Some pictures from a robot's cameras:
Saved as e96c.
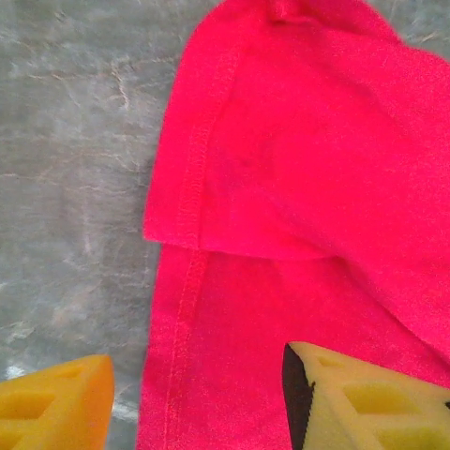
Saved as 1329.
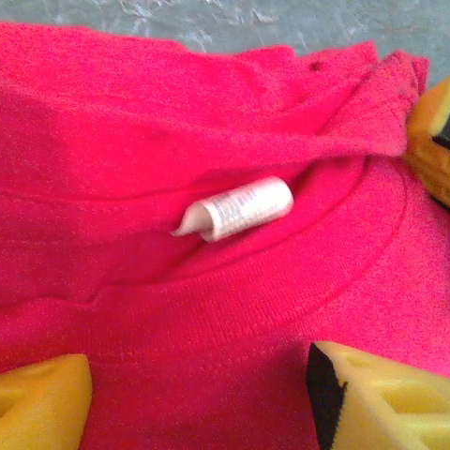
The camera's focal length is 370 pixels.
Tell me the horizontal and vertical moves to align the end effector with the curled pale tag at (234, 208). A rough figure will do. The end effector points straight at the curled pale tag at (234, 208) after shifting 0.01 meters right and 0.03 meters up.
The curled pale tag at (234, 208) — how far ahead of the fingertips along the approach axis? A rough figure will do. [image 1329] The approach-axis offset between the TCP and the curled pale tag at (234, 208) is 0.03 meters.
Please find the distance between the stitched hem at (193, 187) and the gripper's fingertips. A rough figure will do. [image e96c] The gap between the jaw tips and the stitched hem at (193, 187) is about 0.08 meters.
